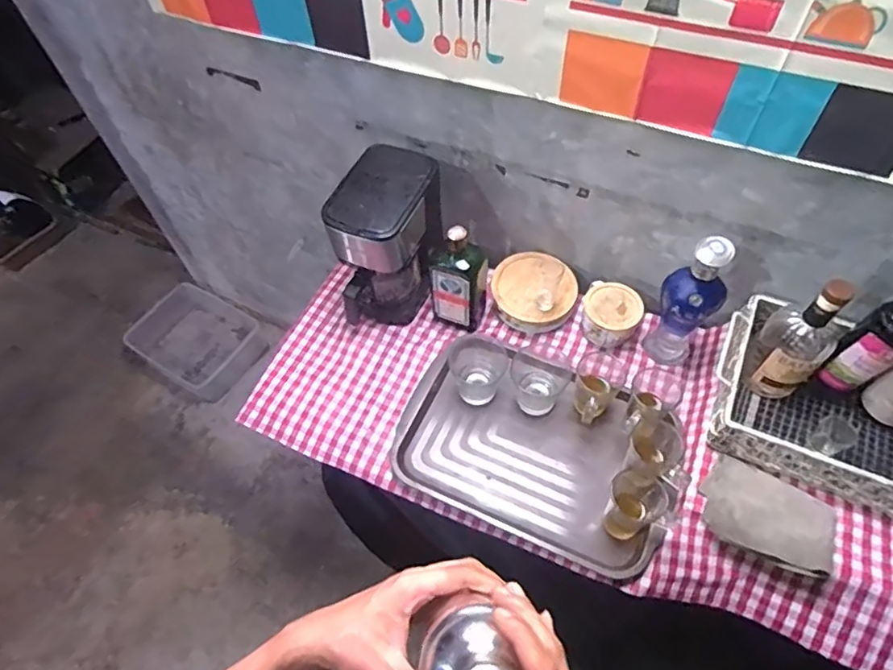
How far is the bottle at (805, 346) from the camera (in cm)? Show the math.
Edges: (849, 281), (751, 390)
Real size ≈ 21.2 cm
Apparent size = √((849 - 751)² + (390 - 281)²) = 147 px
Focal length ≈ 560 px
Depth = focal length × real size / apparent size = 560 × 21.2 / 147 = 80.8 cm
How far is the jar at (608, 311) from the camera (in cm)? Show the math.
Edges: (612, 281), (612, 348)
Real size ≈ 11.9 cm
Apparent size = 348 - 281 = 67 px
Depth = focal length × real size / apparent size = 560 × 11.9 / 67 = 99.5 cm
